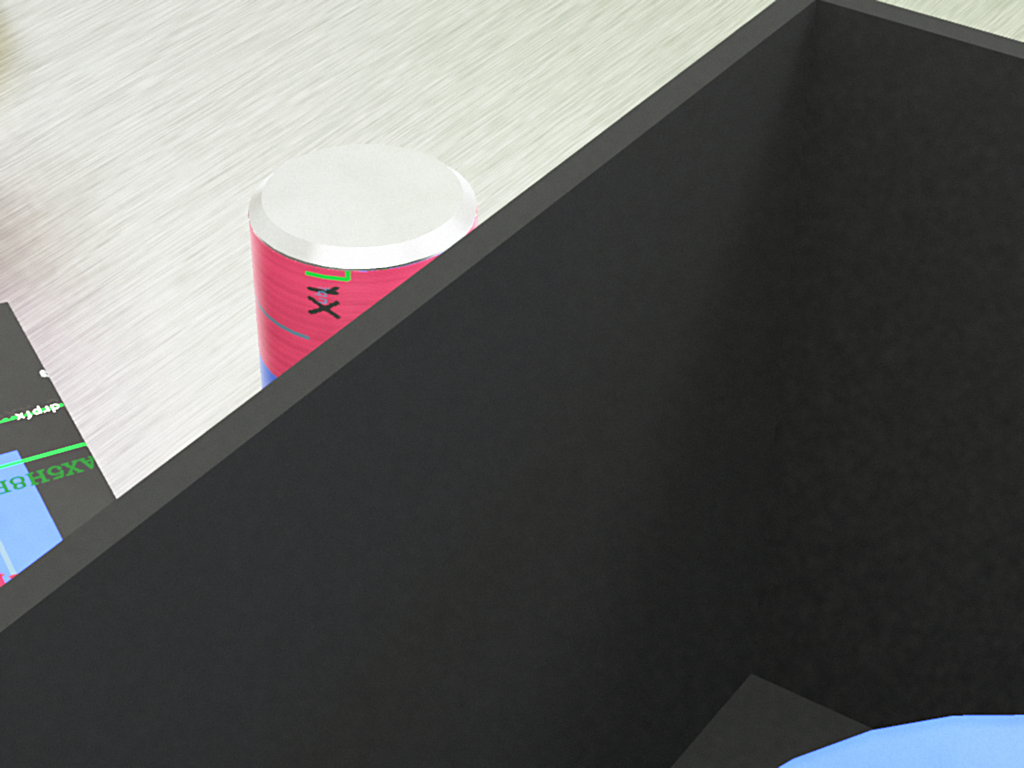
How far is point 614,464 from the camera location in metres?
0.507

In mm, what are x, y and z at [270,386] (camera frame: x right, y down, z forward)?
(-43, 0, 387)

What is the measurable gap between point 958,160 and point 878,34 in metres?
0.035

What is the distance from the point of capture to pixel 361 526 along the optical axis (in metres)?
0.417

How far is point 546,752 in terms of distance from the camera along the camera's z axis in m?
0.531

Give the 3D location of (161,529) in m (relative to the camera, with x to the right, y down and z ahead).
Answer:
(-0.058, 0.024, 0.362)

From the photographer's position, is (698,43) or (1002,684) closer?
(1002,684)

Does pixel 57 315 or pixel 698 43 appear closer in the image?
pixel 57 315

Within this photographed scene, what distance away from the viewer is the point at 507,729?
0.507 m

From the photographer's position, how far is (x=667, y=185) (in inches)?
18.87

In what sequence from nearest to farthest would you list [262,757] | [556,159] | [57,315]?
[262,757] → [57,315] → [556,159]

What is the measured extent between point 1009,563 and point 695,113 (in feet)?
0.530

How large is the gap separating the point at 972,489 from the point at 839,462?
0.125 feet

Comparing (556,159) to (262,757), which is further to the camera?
(556,159)

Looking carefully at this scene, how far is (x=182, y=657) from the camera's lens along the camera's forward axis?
380mm

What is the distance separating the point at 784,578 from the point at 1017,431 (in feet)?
0.318

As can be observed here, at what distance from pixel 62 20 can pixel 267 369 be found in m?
0.396

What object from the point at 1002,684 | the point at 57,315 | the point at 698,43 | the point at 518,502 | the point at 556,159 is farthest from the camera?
the point at 698,43

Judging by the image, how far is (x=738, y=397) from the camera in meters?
0.557

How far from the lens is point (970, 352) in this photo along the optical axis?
53.7 centimetres

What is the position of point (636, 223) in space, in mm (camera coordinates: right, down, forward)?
(27, -35, 473)

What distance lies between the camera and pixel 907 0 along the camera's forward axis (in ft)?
3.298

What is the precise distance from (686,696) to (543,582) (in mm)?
120
